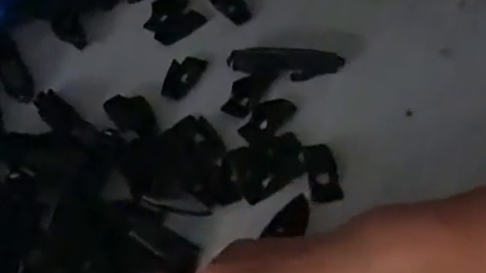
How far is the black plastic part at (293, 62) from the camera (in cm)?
48.7
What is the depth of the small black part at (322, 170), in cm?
42.7
